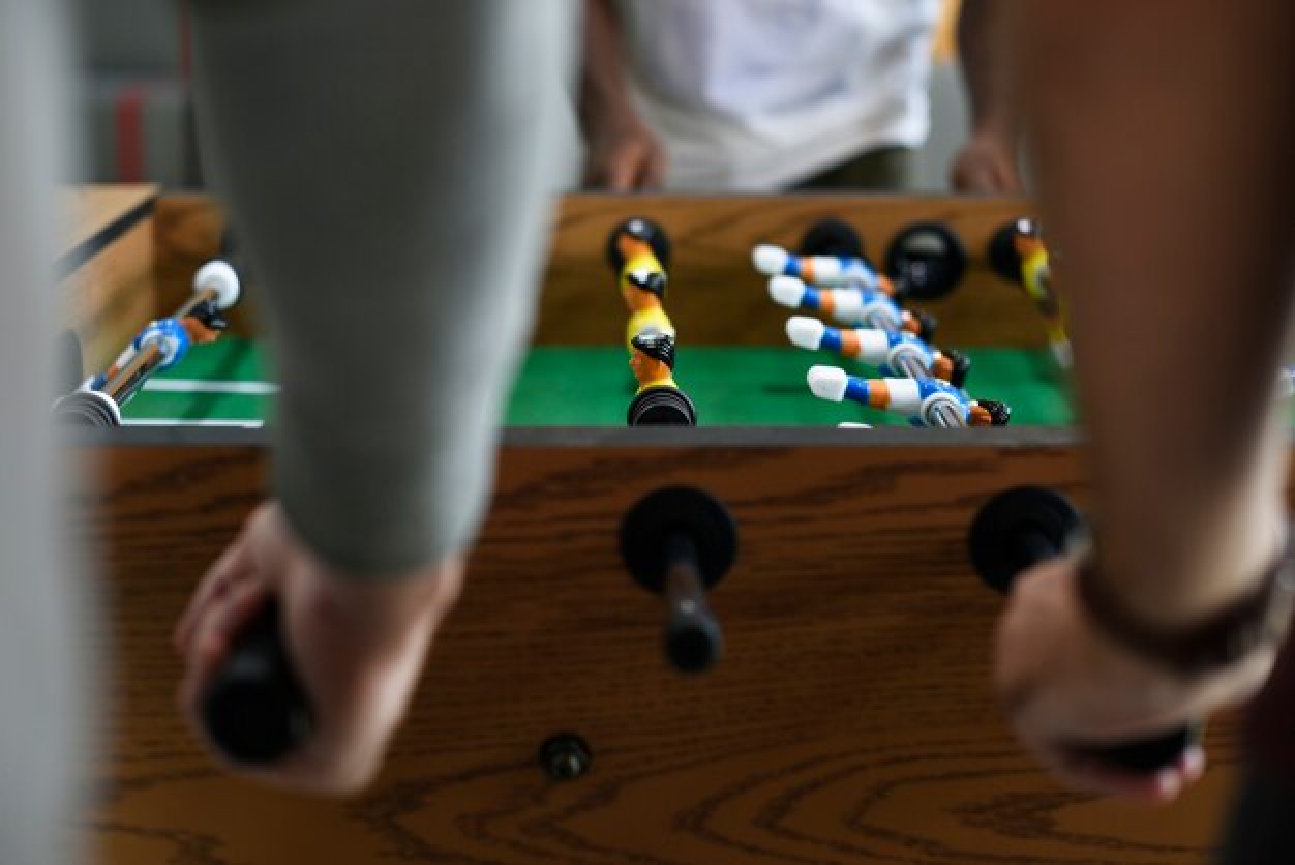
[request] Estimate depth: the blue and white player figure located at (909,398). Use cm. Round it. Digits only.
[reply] 122
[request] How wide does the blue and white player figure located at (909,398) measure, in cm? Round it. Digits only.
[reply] 2
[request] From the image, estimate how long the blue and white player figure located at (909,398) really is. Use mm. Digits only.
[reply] 105
